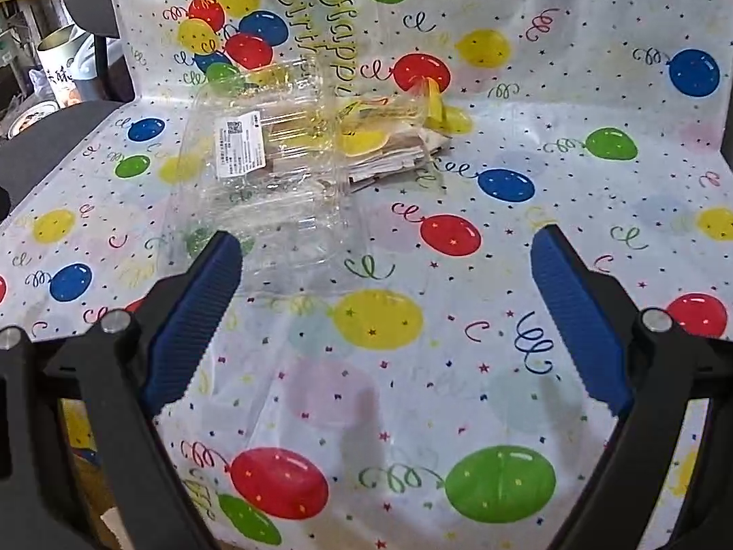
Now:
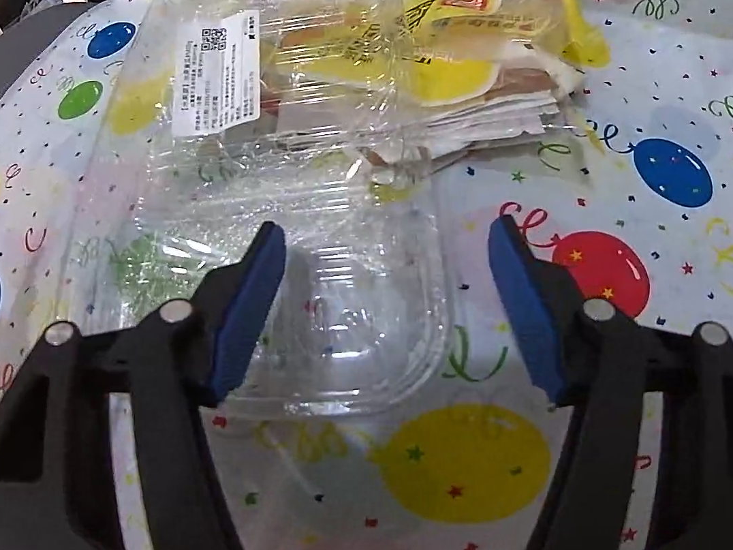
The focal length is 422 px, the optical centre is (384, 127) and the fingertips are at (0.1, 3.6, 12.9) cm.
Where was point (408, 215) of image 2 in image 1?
[342, 208]
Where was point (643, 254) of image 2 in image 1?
[478, 225]
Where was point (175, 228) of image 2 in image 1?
[222, 221]
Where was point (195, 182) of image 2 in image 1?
[230, 201]
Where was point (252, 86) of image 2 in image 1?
[259, 151]
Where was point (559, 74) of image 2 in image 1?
[429, 138]
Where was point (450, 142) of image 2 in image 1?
[363, 174]
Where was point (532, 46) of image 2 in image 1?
[414, 124]
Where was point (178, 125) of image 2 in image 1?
[220, 172]
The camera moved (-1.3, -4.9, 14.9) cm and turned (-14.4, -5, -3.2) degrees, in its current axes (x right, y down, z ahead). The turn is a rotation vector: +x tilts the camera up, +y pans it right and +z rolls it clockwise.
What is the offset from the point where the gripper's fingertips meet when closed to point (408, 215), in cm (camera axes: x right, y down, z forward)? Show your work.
Same point in image 1: (342, 208)
Lens distortion: small
With the camera's turn undone = (342, 208) rotated by (14.4, 5, 3.2) degrees = (378, 99)
Disparity in y = 99 − 215 = -116 px
Pixels from centre = 99 − 127 = -28 px
Depth = (focal length × move down − pixels from centre × move ahead) ÷ disparity = (422 × (-4.9) − (-28) × 14.9) ÷ (-116) = (-2067.8 − (-417.2)) ÷ (-116) = -1650.6 ÷ (-116) = 14.2 cm
Right of the camera = (x − centre x) × depth ÷ focal length = (408 − 384) × 14.2 ÷ 422 = 0.8 cm
Down from the camera = (y − centre y) × depth ÷ focal length = (215 − 127) × 14.2 ÷ 422 = 3.0 cm
Offset = (right, down, depth) − fingertips = (0.8, 3.0, 14.2) − (0.1, 3.6, 12.9) = (0.7, -0.6, 1.3) cm
If I closed now, would that point be between the fingertips? maybe
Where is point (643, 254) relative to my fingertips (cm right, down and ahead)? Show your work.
Same point in image 1: (478, 225)
Lens distortion: too large to triangulate
Estimated depth ≈ 13.5 cm
Right of the camera ≈ 10.0 cm
Down from the camera ≈ 4.9 cm
Offset = (right, down, depth) − fingertips = (10.0, 4.9, 13.5) − (0.1, 3.6, 12.9) = (9.9, 1.3, 0.6) cm
If I closed now, would that point be between the fingertips? no
